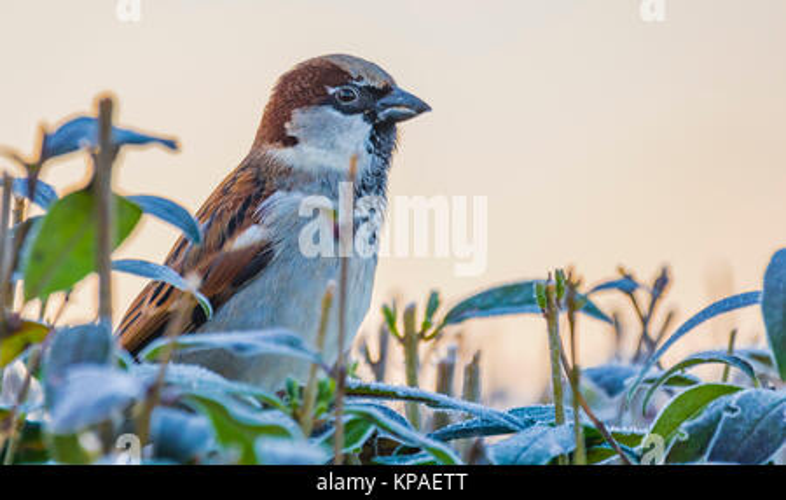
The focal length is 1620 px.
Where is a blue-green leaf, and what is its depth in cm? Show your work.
Location: (241, 345)
Endpoints: (149, 345), (318, 355)
Apparent size = √((318 − 149)² + (355 − 345)²) = 169 px
True size ≈ 3.3 cm
Distance = focal length × true size / apparent size = 1620 × 3.3 / 169 = 31.6 cm
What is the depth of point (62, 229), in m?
0.32
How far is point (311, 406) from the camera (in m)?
0.32
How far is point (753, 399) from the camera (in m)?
0.34
